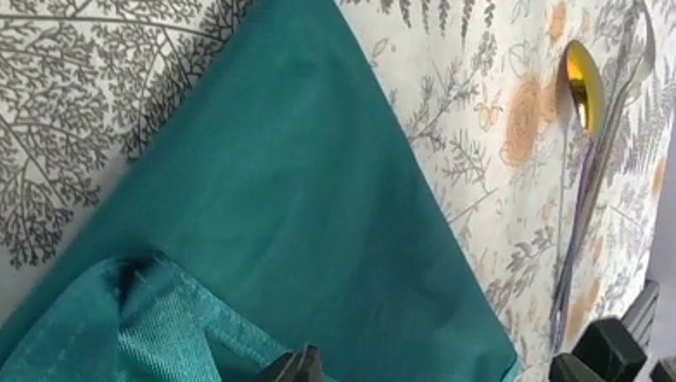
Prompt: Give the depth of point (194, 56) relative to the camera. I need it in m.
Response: 0.184 metres.

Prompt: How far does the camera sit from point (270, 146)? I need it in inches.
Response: 7.7 inches.

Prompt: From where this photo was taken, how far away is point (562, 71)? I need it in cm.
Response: 39.3 centimetres.

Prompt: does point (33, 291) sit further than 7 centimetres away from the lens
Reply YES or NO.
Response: YES.

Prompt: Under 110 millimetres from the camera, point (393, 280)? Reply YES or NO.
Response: NO.

